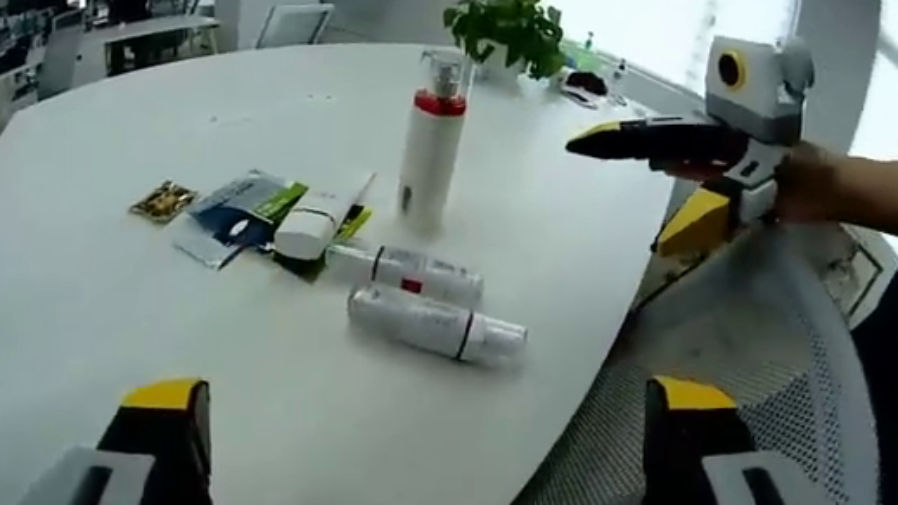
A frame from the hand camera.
How wide is the bottle seen at (464, 334) from the gripper's point of view, in mm? Number only.
Answer: 33
The bottle seen at (464, 334) length, in mm? Number only.
Answer: 123
How far does the camera sit from the bottle seen at (464, 334), in mm? Number only.
Answer: 231
